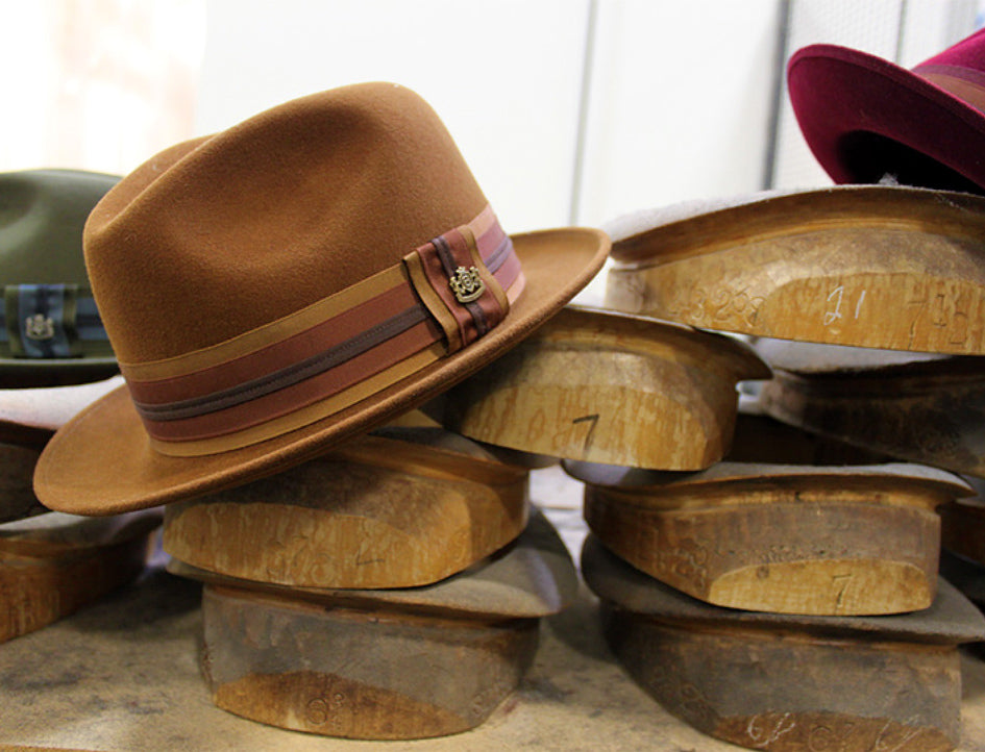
The fedora crown at [294, 265] lies at roughly 16 inches from the camera.
To fit around the fedora crown at [294, 265], the fingers should spread 7 inches.
